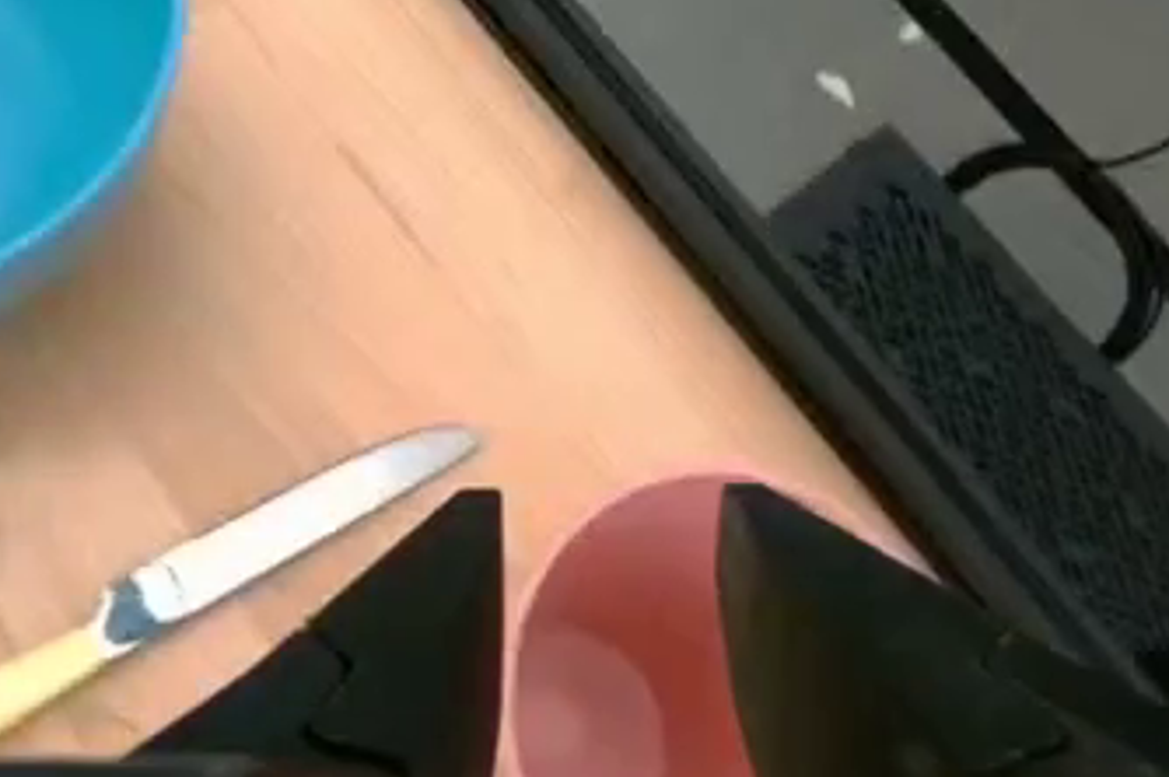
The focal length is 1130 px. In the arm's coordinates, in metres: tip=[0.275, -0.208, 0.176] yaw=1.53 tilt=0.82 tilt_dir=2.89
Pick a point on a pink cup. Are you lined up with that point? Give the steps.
Pink cup: pixel (638, 715)
Where the gripper would land if lowered vertically: (376, 721)
Gap right in the image ~ 0.065 m
Gap up in the image ~ 0.003 m
Image right, in the arm's axes = (cos(yaw), sin(yaw)) = (cos(1.53), sin(1.53)) = (0.041, 0.999)
Image up, in the arm's axes = (-sin(yaw), cos(yaw)) = (-0.999, 0.041)
Move = gap right * image right + gap up * image up = 0.065 * (0.041, 0.999) + 0.003 * (-0.999, 0.041) = (0.000, 0.065) m
Goal = tip + move = (0.275, -0.208) + (0.000, 0.065) = (0.275, -0.143) m
Distance to move = sqrt(0.000**2 + 0.065**2) = 0.065 m
Lined up (within 0.02 m)? 0.065 >= 0.02, so no
